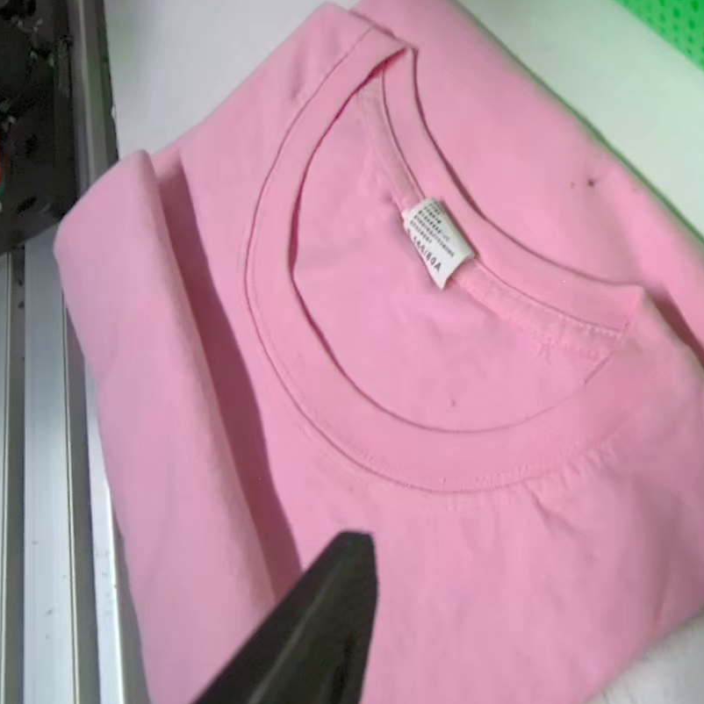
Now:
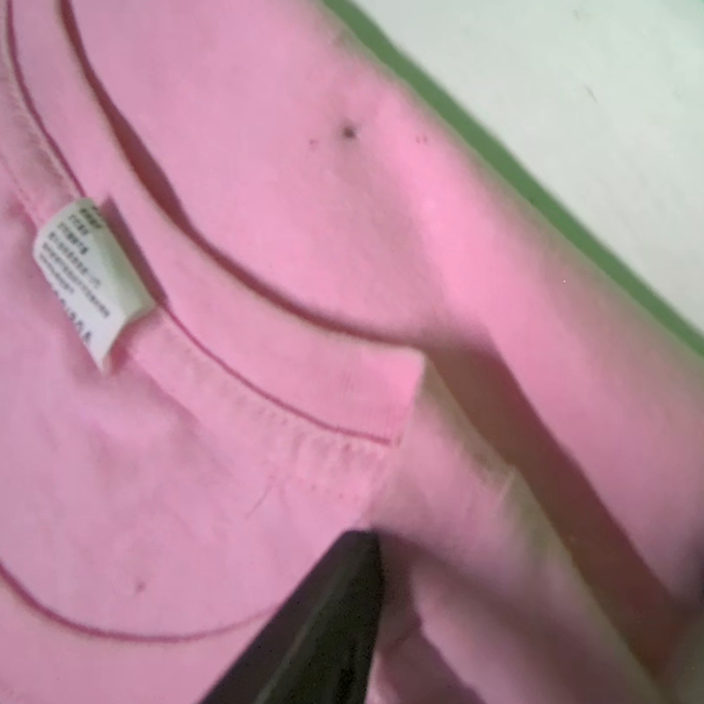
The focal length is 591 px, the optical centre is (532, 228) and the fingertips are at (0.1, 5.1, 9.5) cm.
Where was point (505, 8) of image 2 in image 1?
[677, 134]
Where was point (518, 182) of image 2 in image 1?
[682, 220]
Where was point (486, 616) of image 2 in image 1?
[667, 419]
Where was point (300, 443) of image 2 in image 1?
[564, 328]
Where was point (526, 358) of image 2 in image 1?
[686, 303]
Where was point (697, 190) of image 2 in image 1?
out of view
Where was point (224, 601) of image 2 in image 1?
[504, 413]
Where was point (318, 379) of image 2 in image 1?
[574, 298]
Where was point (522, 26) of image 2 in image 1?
[687, 145]
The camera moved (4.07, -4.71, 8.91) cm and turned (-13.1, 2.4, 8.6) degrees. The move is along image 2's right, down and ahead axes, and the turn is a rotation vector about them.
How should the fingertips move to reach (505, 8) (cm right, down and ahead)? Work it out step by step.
Match in image 1: (677, 134)
Lens distortion: small
Without the rotation = (677, 134) rotated by (13.1, -2.4, -8.6) degrees = (633, -31)
Parallax in x = 633 - 505 = 128 px
Pixels from centre = 633 - 532 = 101 px
Depth = (focal length * move right - pixels from centre * move ahead) / parallax = (591 * 4.07 - 101 * 8.91) / 128 = (2405.37 - 899.91) / 128 = 1505.46 / 128 = 11.8 cm
Right of the camera ~ -0.6 cm
Down from the camera ~ -4.1 cm
Offset = (right, down, depth) - fingertips = (-0.6, -4.1, 11.8) - (0.1, 5.1, 9.5) = (-0.7, -9.2, 2.3) cm
Between the fingers? no
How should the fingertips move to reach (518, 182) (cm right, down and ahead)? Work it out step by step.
Match in image 1: (682, 220)
Lens distortion: small
Without the rotation = (682, 220) rotated by (13.1, -2.4, -8.6) degrees = (647, 62)
Parallax in x = 647 - 518 = 129 px
Pixels from centre = 647 - 532 = 115 px
Depth = (focal length * move right - pixels from centre * move ahead) / parallax = (591 * 4.07 - 115 * 8.91) / 129 = (2405.37 - 1024.65) / 129 = 1380.72 / 129 = 10.7 cm
Right of the camera = (x - centre x) * depth / focal length = (518 - 532) * 10.7 / 591 = -0.3 cm
Down from the camera = (y - centre y) * depth / focal length = (182 - 228) * 10.7 / 591 = -0.8 cm
Offset = (right, down, depth) - fingertips = (-0.3, -0.8, 10.7) - (0.1, 5.1, 9.5) = (-0.4, -5.9, 1.2) cm
Between the fingers? no
